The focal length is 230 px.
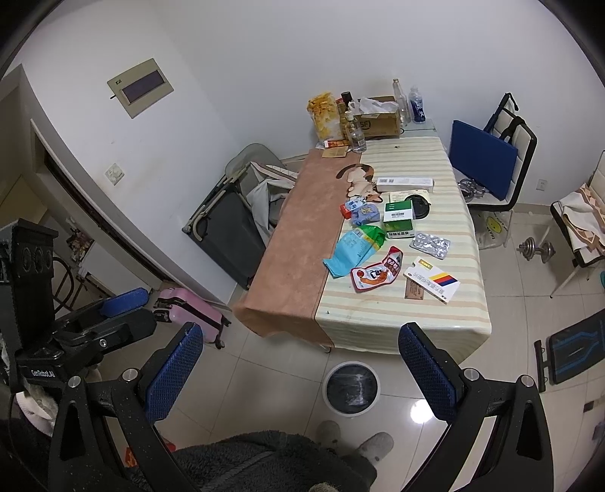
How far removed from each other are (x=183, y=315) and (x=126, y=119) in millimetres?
1178

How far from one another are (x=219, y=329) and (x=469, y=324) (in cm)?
148.3

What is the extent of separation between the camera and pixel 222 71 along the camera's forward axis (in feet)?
3.461

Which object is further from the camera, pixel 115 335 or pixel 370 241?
pixel 370 241

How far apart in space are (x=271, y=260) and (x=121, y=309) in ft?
2.005

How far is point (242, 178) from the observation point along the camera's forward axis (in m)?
1.463

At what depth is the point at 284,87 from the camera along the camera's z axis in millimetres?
1100

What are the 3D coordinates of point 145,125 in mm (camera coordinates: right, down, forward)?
(-861, -734, 933)

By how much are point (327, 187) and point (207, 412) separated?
1.521 metres

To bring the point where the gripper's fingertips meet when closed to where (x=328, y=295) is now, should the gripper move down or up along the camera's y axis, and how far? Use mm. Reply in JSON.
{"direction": "down", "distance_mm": 64}

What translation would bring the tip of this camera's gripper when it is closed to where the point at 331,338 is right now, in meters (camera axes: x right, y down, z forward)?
(0.100, 0.227, 0.589)

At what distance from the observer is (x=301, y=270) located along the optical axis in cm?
70.5

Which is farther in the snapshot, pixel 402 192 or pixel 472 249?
pixel 402 192

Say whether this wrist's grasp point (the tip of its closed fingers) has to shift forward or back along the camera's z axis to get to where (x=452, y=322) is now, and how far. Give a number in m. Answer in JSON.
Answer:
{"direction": "forward", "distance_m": 0.309}

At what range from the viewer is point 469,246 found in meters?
0.520

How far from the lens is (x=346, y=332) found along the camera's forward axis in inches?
24.05

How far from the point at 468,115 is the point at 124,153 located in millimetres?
1844

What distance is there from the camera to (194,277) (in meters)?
1.347

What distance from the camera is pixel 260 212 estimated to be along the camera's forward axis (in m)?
1.444

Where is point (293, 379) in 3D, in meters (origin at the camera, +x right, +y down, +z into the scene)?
(-0.034, 0.682, 1.182)

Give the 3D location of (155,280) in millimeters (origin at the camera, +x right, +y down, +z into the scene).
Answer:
(-1626, 262, 2262)

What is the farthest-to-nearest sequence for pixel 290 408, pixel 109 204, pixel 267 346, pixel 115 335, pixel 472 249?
pixel 267 346, pixel 290 408, pixel 109 204, pixel 472 249, pixel 115 335

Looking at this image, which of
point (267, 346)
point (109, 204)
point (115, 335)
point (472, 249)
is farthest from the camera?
point (267, 346)

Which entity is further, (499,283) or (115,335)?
(499,283)

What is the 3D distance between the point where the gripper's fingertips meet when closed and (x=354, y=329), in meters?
0.487

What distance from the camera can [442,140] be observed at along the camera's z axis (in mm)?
1051

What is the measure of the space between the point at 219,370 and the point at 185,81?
6.423 ft
